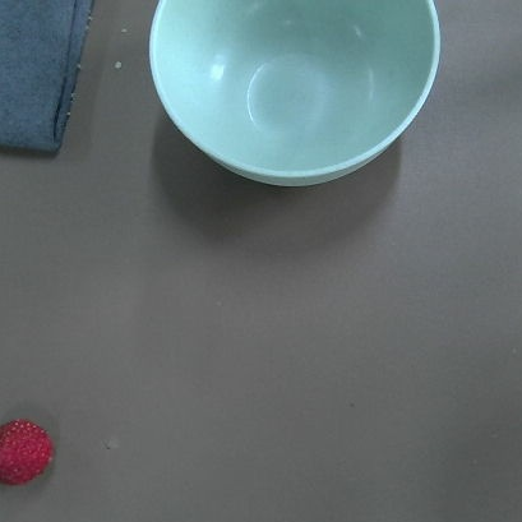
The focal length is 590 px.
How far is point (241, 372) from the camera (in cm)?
30.6
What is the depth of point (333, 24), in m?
0.32
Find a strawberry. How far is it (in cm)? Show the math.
Position in the image: (19, 446)
Edge pixels: (4, 424), (31, 479)
Size in pixels = sqrt((31 - 4)^2 + (479 - 424)^2) = 61 px
True size ≈ 2.9 cm
Distance from the camera = focal length * true size / size in pixels = 590 * 2.9 / 61 = 28.0 cm
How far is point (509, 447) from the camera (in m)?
0.29
